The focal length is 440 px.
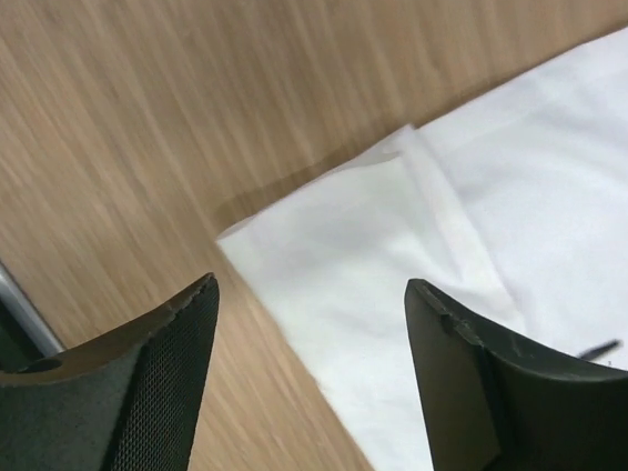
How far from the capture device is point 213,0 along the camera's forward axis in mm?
199

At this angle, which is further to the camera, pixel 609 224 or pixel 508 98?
pixel 609 224

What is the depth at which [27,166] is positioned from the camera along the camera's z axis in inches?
8.24

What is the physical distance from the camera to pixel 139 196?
0.220 meters

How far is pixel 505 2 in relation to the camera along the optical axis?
215 millimetres

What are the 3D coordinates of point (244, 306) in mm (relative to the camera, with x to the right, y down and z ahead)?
(-39, 39, 246)

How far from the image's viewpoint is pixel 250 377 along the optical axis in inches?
10.24

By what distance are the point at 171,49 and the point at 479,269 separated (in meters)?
0.205

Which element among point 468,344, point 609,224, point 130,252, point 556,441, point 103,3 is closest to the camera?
point 556,441

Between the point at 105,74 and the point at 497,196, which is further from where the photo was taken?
the point at 497,196

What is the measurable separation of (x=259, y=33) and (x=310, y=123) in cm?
4.8

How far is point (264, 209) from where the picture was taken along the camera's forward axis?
9.08 inches

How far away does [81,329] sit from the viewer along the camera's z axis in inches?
9.34

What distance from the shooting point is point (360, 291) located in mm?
252

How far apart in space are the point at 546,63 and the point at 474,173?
68mm

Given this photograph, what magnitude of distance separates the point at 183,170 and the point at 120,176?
0.031 meters

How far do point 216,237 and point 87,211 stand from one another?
65 millimetres

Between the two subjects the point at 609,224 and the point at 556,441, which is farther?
the point at 609,224

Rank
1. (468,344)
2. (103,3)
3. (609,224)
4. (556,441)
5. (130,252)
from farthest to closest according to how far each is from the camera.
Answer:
(609,224)
(130,252)
(103,3)
(468,344)
(556,441)

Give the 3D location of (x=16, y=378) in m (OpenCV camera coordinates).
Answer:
(-0.047, 0.023, 0.069)

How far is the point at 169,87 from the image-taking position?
0.679 feet

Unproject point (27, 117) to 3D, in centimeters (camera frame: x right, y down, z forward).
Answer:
(-13.3, -5.5, 20.3)

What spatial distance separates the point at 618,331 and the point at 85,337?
33.5 cm
